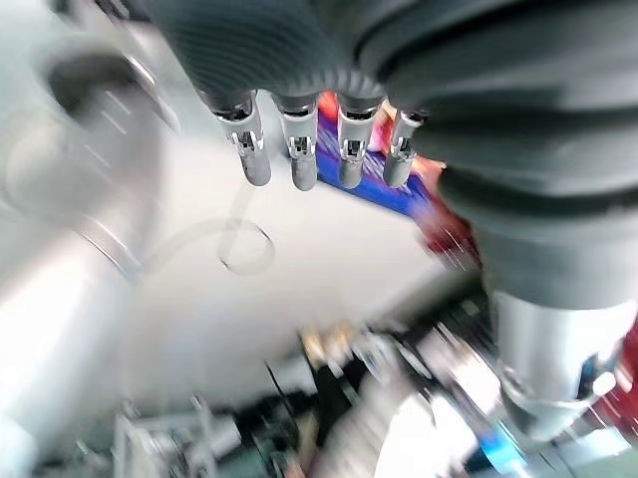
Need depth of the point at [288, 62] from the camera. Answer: 0.062 m
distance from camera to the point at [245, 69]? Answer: 0.068 m
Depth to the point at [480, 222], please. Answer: 0.065 m
